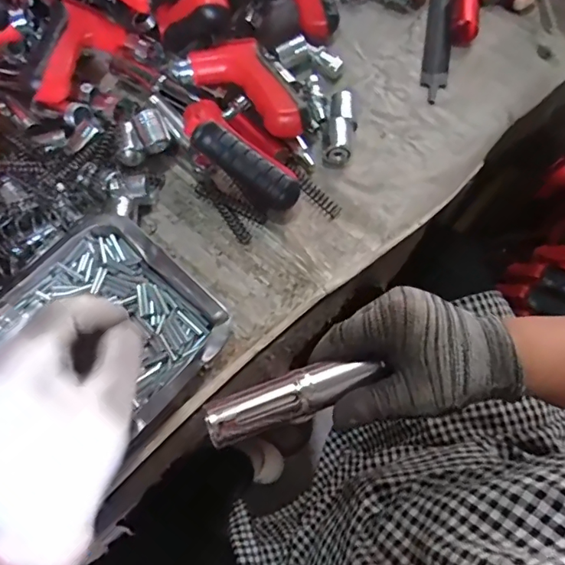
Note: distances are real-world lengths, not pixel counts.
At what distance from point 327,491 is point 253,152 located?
1.306 feet

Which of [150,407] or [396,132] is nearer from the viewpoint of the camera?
[150,407]

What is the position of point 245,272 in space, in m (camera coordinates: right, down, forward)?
(-0.033, -0.009, 0.433)

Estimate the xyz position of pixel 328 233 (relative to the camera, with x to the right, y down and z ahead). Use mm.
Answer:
(42, -45, 440)

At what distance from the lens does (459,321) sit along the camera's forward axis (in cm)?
30.2

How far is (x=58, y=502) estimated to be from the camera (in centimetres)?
22.9

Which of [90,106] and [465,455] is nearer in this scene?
[465,455]

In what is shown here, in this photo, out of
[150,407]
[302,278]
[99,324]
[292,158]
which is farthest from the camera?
[292,158]

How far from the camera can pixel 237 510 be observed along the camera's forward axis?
567mm

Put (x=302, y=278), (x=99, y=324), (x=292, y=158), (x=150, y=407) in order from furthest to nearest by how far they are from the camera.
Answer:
(x=292, y=158) > (x=302, y=278) > (x=150, y=407) > (x=99, y=324)

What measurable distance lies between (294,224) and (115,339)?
0.222 metres

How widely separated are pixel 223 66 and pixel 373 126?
0.157m

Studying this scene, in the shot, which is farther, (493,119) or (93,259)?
(493,119)

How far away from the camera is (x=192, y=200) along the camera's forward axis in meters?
0.466

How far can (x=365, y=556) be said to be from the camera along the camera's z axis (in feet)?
1.042

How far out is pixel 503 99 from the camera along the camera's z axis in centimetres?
49.0

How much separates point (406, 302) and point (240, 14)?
424 mm

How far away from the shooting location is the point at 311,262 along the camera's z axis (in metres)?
0.432

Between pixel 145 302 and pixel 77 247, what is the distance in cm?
8.2

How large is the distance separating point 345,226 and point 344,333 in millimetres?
163

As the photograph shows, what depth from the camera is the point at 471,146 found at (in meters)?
0.478

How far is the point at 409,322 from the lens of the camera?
29.2 centimetres

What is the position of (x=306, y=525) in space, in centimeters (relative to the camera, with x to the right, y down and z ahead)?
(2.6, 26.5, 52.6)
